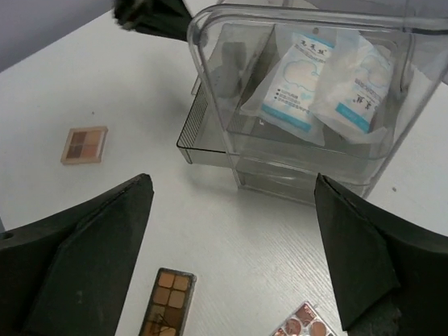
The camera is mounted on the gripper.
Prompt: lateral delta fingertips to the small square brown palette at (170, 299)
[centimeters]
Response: 9.3 cm to the left

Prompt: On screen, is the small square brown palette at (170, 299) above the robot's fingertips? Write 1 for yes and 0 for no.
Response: 0

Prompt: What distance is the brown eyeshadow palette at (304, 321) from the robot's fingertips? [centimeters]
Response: 31.2 cm

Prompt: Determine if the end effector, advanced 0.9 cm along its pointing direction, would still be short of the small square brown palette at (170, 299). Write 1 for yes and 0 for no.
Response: 1

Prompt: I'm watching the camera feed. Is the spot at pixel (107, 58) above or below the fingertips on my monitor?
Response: above

